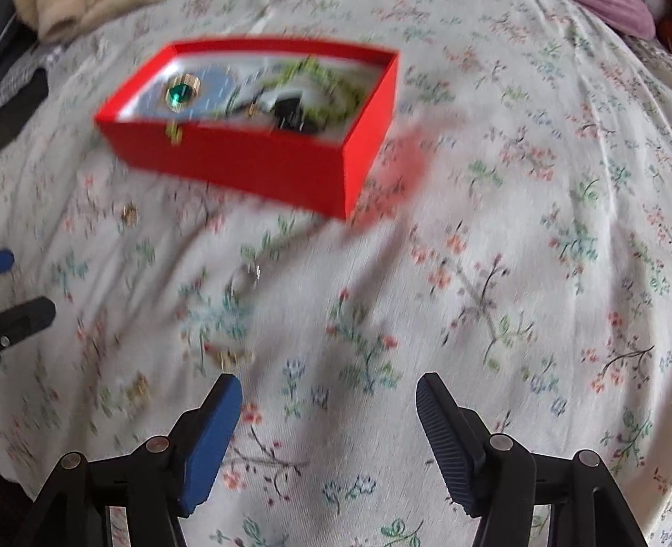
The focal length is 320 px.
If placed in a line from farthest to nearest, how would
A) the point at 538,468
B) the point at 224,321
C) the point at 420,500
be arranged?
the point at 224,321, the point at 420,500, the point at 538,468

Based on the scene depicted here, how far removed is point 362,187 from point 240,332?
4.23 inches

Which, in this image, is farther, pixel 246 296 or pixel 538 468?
pixel 246 296

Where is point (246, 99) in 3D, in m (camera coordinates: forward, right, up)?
(0.165, -0.052, 0.102)

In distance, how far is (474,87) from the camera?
0.212m

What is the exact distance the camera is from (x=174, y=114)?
16.8 centimetres

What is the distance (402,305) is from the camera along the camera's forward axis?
0.154 m

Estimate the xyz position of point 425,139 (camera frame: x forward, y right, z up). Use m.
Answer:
(0.195, 0.059, 0.089)

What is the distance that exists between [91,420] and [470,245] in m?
0.239

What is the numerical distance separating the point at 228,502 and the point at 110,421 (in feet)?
0.266

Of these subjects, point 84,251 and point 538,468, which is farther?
point 84,251

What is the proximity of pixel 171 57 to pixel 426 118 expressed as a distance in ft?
0.670

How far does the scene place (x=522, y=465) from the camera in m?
0.059

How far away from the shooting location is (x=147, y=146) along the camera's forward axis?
168 millimetres

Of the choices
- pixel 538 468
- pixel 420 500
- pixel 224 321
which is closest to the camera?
pixel 538 468

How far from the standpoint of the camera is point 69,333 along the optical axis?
158 millimetres

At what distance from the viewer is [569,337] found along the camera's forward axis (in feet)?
0.463

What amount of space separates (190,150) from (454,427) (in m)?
0.179

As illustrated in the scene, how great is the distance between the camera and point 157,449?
0.216 ft

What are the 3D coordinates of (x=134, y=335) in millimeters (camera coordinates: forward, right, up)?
(156, -114, -33)

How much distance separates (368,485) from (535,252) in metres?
0.151

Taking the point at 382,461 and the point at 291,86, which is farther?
the point at 291,86

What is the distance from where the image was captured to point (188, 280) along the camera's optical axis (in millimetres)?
168
